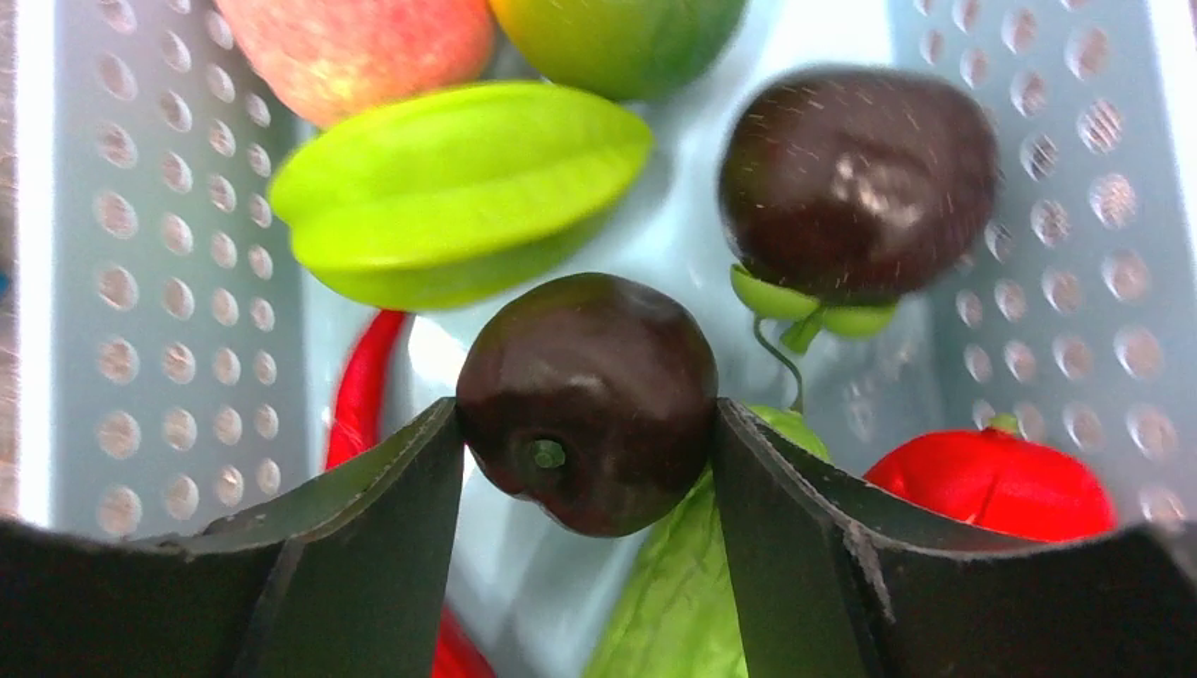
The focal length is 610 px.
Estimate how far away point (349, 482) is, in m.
0.091
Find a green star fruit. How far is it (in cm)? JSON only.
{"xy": [452, 191], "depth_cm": 14.0}
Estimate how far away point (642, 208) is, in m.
0.189
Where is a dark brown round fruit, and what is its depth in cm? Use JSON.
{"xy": [586, 375], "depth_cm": 12.1}
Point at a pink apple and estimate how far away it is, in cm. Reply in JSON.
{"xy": [353, 43], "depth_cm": 14.1}
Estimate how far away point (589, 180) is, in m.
0.150
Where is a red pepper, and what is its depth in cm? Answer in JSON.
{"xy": [995, 480], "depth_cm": 12.7}
